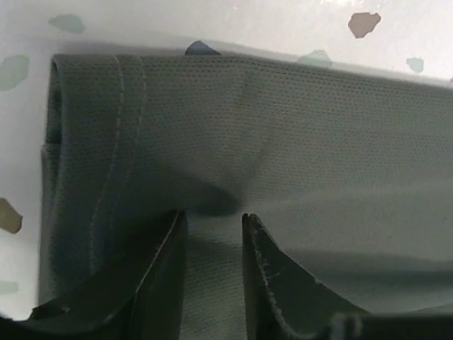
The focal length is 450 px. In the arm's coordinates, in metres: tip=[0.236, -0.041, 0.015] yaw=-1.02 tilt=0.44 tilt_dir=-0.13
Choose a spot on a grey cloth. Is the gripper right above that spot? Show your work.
Grey cloth: pixel (421, 197)
Going straight down, the gripper lands at: (209, 211)
Offset right in the image ≈ 0.092 m
Offset up in the image ≈ -0.016 m (measured parallel to the ground, though from here the point appears above the landing spot)
Image right, in the arm's axes = (cos(yaw), sin(yaw)) = (cos(-1.02), sin(-1.02)) = (0.523, -0.852)
Image up, in the arm's axes = (-sin(yaw), cos(yaw)) = (0.852, 0.523)
Move = offset right × image right + offset up × image up = 0.092 × (0.523, -0.852) + (-0.016) × (0.852, 0.523) = (0.034, -0.087) m
New position = tip + move = (0.236, -0.041) + (0.034, -0.087) = (0.270, -0.128) m
Distance to move = √(0.034² + (-0.087)²) = 0.093 m
Lined up (within 0.02 m)? 0.093 ≥ 0.02, so no
